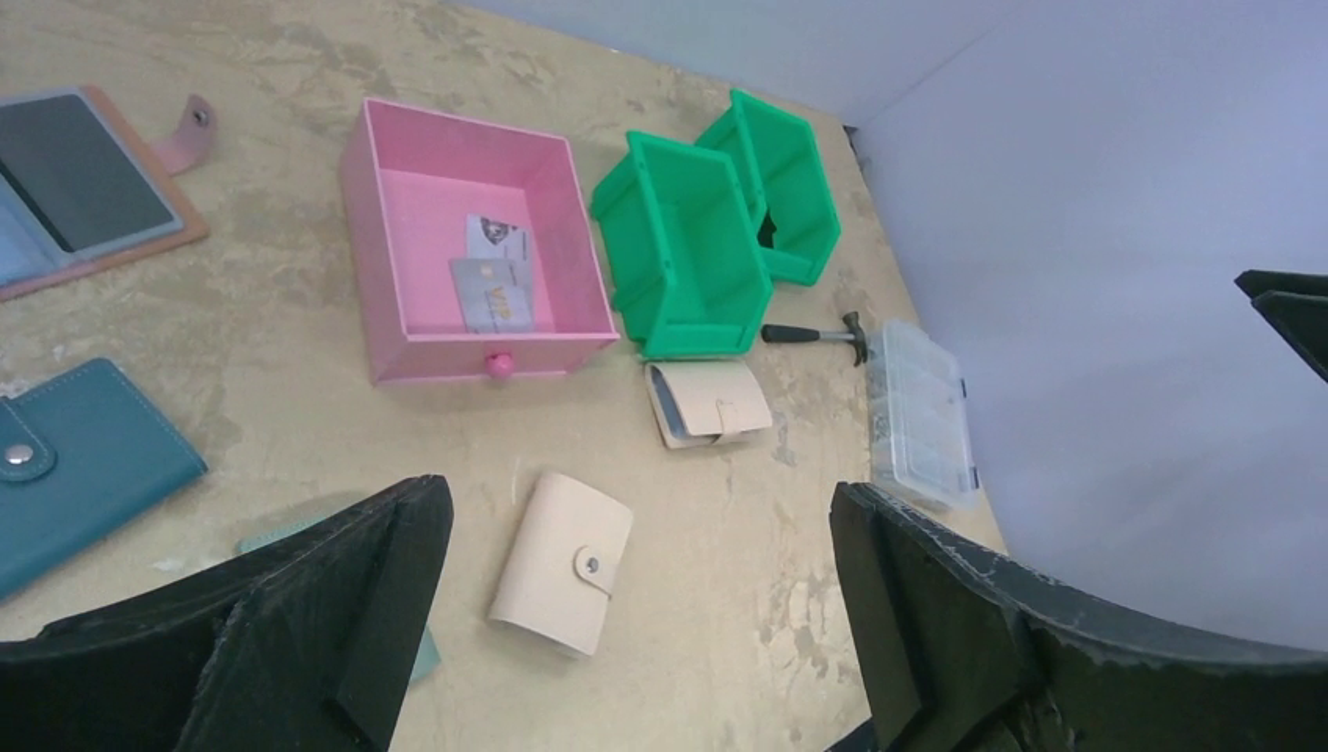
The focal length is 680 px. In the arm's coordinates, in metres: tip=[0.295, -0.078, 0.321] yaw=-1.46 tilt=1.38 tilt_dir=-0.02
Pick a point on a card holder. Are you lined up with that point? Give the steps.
Card holder: at (99, 458)
Where the gripper would land if lowered vertically: (328, 638)
Gap right in the image ≈ -0.124 m
Gap up in the image ≈ 0.067 m
Image right, in the arm's axes = (cos(yaw), sin(yaw)) = (cos(-1.46), sin(-1.46)) = (0.111, -0.994)
Image up, in the arm's axes = (-sin(yaw), cos(yaw)) = (0.994, 0.111)
Move = gap right * image right + gap up * image up = -0.124 * (0.111, -0.994) + 0.067 * (0.994, 0.111) = (0.053, 0.131) m
Goal = tip + move = (0.295, -0.078) + (0.053, 0.131) = (0.348, 0.053) m
Length of the move = sqrt(0.053^2 + 0.131^2) = 0.141 m
Lined up (within 0.02 m)? 0.141 >= 0.02, so no
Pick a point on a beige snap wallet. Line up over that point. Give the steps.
Beige snap wallet: at (555, 586)
Where the gripper would land if lowered vertically: (328, 638)
Gap right in the image ≈ 0.122 m
Gap up in the image ≈ 0.039 m
Image right, in the arm's axes = (cos(yaw), sin(yaw)) = (cos(-1.46), sin(-1.46)) = (0.111, -0.994)
Image up, in the arm's axes = (-sin(yaw), cos(yaw)) = (0.994, 0.111)
Move = gap right * image right + gap up * image up = 0.122 * (0.111, -0.994) + 0.039 * (0.994, 0.111) = (0.052, -0.117) m
Goal = tip + move = (0.295, -0.078) + (0.052, -0.117) = (0.347, -0.195) m
Length of the move = sqrt(0.052^2 + (-0.117)^2) = 0.128 m
Lined up before moving (within 0.02 m)? 0.128 >= 0.02, so no
